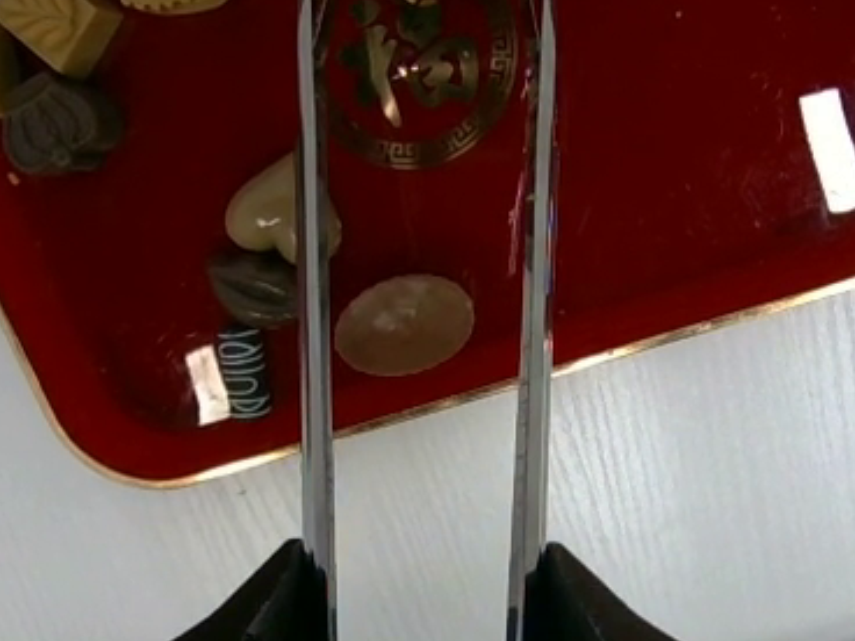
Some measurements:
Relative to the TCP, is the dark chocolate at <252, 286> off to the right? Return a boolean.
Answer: False
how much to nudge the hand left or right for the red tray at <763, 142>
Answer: 8.5 centimeters right.
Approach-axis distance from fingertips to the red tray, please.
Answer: 12.5 centimeters.
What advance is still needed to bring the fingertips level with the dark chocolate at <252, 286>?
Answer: 10.5 centimeters.
